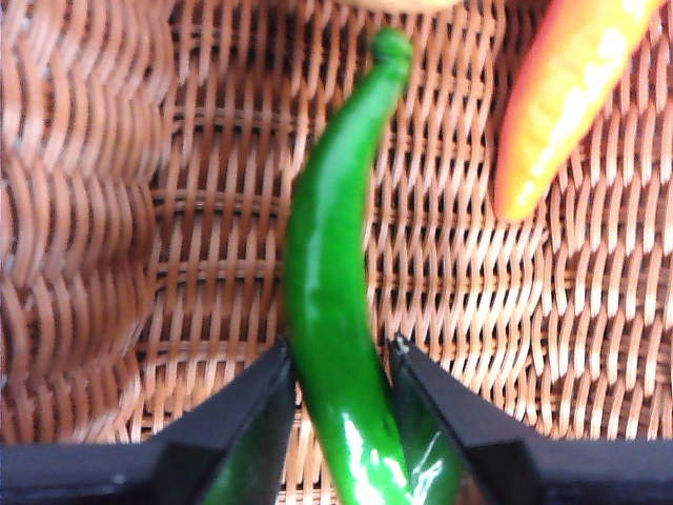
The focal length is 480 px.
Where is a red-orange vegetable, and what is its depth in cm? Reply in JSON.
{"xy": [563, 89], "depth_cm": 14.1}
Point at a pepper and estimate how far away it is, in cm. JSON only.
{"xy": [337, 316], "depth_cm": 11.0}
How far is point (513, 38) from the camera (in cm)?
15.9
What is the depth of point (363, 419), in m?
0.091
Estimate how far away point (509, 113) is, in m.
0.151
